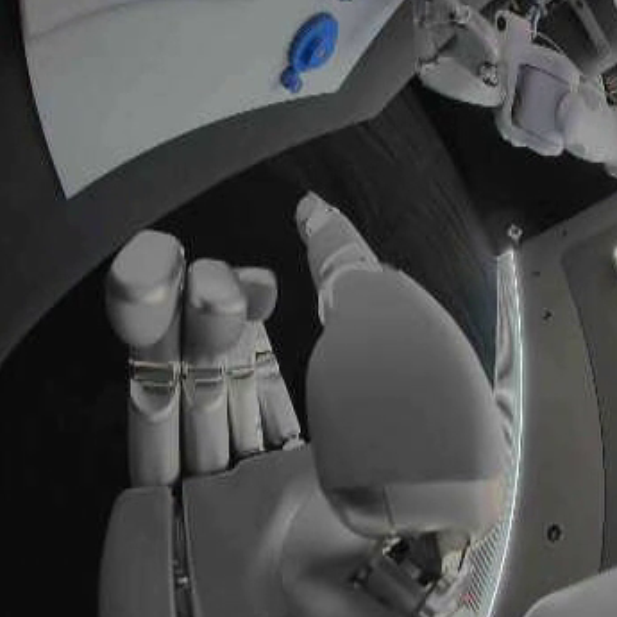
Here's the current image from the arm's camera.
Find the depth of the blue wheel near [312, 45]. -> 0.18 m
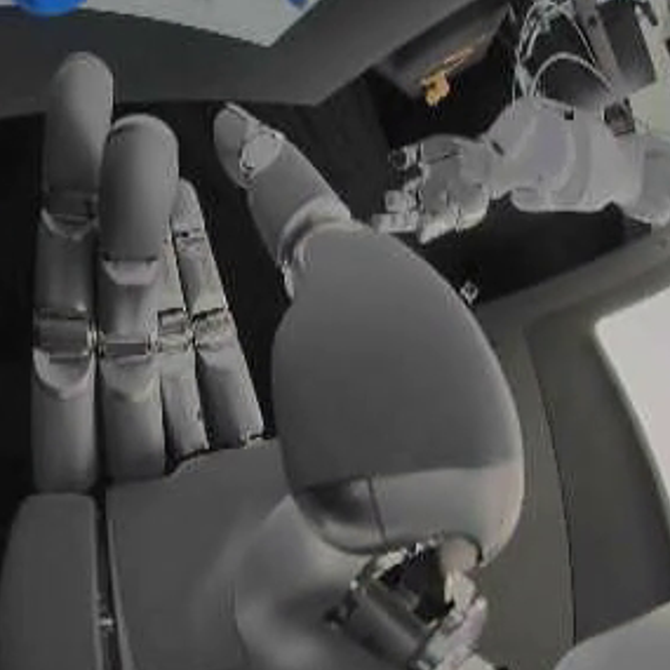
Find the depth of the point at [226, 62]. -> 0.31 m
